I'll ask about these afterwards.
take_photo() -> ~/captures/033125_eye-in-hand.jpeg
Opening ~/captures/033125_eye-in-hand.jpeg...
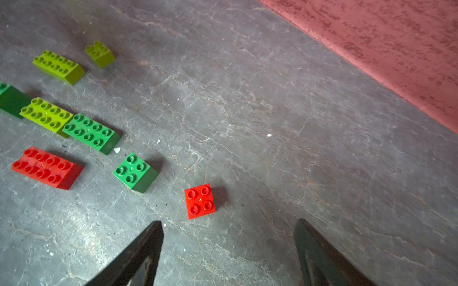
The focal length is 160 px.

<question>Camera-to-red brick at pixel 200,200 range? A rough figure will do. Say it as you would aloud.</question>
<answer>one hundred eighty-nine millimetres</answer>
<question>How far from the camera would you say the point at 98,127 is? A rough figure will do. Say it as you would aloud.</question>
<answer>two hundred twenty-nine millimetres</answer>
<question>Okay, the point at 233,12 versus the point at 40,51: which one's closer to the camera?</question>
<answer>the point at 40,51</answer>
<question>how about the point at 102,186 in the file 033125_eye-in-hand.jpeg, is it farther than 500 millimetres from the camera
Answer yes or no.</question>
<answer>no</answer>
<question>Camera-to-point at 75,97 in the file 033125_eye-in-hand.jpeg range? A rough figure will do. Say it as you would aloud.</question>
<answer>two hundred sixty-eight millimetres</answer>
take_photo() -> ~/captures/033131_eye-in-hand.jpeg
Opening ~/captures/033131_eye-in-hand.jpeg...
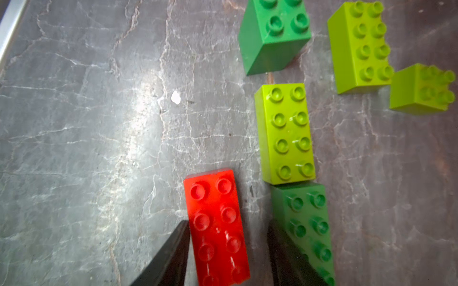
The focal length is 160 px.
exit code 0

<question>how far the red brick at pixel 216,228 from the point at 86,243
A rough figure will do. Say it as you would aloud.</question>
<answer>eighty-seven millimetres</answer>
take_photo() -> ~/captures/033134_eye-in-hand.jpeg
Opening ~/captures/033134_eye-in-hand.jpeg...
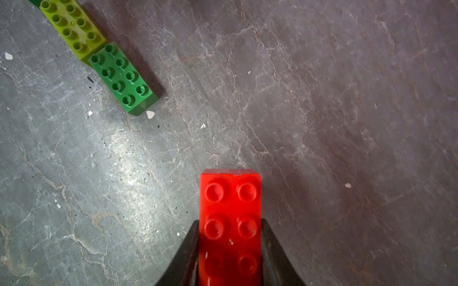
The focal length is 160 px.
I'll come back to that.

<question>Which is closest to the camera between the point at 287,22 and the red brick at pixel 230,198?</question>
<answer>the red brick at pixel 230,198</answer>
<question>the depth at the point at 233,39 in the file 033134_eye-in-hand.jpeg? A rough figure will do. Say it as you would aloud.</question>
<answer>one hundred ninety millimetres</answer>
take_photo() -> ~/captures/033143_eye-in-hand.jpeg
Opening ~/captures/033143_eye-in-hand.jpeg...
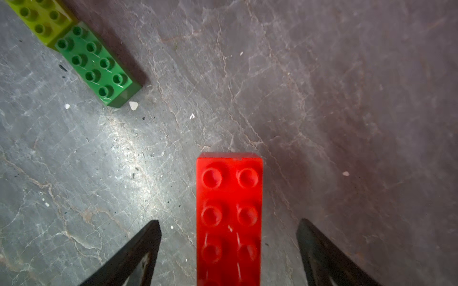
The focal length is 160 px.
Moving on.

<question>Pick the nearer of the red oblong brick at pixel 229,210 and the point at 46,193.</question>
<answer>the red oblong brick at pixel 229,210</answer>
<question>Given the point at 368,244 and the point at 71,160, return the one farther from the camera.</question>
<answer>the point at 368,244</answer>
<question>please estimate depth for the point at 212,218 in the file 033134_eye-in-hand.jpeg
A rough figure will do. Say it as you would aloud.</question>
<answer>seventy-nine millimetres</answer>
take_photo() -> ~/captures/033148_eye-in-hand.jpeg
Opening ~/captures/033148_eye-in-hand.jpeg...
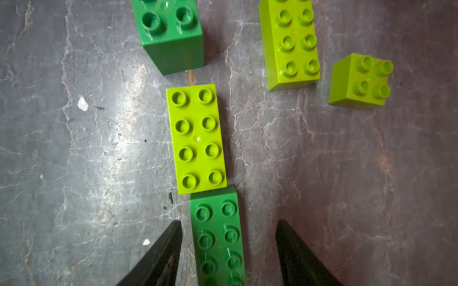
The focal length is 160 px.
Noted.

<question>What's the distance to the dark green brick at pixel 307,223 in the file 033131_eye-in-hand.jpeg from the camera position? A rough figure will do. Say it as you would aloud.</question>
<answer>one hundred seven millimetres</answer>
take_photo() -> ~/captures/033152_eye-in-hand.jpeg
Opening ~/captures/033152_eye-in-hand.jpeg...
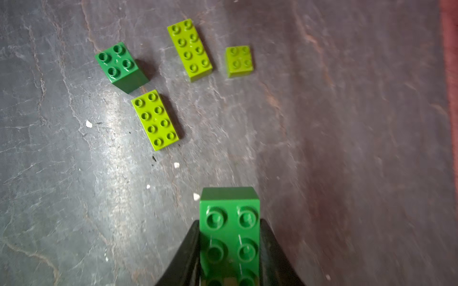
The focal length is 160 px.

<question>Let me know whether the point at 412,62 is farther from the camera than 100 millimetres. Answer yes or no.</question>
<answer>yes</answer>
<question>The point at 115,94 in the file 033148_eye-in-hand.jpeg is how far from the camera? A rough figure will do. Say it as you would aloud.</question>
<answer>one hundred fifteen millimetres</answer>
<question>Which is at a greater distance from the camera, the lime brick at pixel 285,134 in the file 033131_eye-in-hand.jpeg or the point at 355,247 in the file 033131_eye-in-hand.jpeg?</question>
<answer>the point at 355,247 in the file 033131_eye-in-hand.jpeg</answer>
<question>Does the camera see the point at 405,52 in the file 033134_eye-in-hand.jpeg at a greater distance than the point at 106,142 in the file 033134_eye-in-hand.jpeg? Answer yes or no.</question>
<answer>yes</answer>
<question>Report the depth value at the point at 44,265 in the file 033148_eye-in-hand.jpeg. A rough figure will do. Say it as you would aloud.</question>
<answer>one hundred nine millimetres</answer>
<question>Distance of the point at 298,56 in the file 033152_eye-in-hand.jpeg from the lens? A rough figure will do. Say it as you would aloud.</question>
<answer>two hundred forty-seven millimetres</answer>
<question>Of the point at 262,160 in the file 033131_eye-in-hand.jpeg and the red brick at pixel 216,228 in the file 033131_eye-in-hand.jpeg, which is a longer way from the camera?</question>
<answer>the point at 262,160 in the file 033131_eye-in-hand.jpeg</answer>
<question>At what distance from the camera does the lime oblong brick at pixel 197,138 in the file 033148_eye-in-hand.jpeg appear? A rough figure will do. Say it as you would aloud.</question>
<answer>one hundred four millimetres</answer>
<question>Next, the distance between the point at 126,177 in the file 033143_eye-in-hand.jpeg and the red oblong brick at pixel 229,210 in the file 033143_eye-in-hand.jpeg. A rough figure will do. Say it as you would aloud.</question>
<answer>one hundred forty-one millimetres</answer>
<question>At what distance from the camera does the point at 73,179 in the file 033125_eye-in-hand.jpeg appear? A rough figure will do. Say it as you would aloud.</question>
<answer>two hundred nineteen millimetres</answer>
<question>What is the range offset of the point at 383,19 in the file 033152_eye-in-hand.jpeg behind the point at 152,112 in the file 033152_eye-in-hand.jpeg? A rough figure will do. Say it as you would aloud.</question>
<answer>eighty millimetres</answer>
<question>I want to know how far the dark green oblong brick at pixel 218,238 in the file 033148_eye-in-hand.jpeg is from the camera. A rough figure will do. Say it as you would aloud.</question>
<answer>one hundred seven millimetres</answer>
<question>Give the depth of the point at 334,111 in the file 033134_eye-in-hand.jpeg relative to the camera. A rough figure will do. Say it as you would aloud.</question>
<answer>one hundred ninety-four millimetres</answer>
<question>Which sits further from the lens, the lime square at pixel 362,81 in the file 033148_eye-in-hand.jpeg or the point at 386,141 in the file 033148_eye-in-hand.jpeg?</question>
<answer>the point at 386,141 in the file 033148_eye-in-hand.jpeg</answer>
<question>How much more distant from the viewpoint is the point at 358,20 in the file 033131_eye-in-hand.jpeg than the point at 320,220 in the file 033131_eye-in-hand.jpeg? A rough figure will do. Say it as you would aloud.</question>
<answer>twenty-one millimetres</answer>
